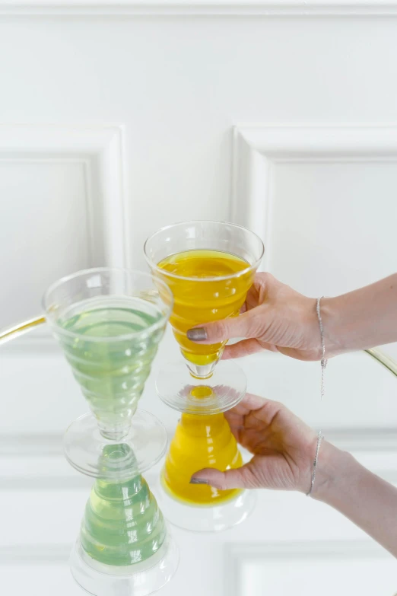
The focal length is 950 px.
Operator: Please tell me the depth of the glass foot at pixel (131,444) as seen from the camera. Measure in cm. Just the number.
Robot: 68.9
